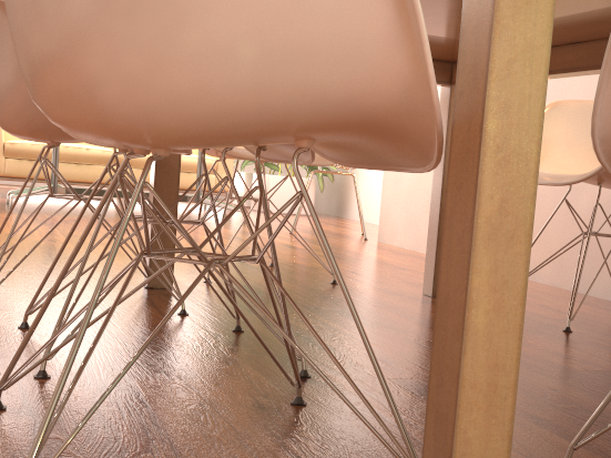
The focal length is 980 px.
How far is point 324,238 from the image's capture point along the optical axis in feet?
4.11

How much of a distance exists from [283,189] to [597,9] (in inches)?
235

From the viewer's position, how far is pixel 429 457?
113 cm

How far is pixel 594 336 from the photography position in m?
2.67

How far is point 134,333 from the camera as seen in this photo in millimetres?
2213

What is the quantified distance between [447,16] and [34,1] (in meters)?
1.38

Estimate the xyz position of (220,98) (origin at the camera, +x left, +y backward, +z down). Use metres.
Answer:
(0.10, -1.12, -0.15)

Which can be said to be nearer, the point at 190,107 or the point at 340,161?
the point at 190,107

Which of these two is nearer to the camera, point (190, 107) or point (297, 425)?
point (190, 107)

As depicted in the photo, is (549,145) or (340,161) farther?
(549,145)

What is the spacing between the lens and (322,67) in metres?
1.12

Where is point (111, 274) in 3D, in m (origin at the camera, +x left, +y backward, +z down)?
(0.63, -3.24, 0.15)

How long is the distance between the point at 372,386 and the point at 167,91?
0.91 m

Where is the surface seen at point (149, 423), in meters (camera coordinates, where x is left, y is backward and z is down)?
(0.23, -1.48, 0.29)

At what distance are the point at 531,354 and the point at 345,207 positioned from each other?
596 centimetres

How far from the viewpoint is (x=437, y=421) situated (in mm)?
1115

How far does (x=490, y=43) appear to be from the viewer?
3.44 ft

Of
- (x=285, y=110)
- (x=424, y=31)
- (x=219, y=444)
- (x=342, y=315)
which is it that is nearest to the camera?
(x=424, y=31)

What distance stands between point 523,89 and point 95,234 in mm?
992

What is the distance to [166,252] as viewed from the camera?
1.34 meters

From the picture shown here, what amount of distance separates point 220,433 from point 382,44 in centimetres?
65

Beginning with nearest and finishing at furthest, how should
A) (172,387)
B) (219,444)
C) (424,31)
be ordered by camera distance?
(424,31), (219,444), (172,387)

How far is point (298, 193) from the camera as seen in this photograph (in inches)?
49.8
